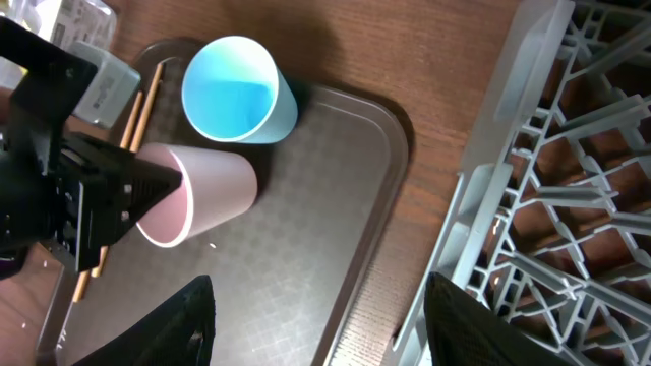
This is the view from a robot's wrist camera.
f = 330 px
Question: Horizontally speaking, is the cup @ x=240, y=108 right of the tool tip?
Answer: no

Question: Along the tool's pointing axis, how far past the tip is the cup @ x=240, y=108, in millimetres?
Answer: 225

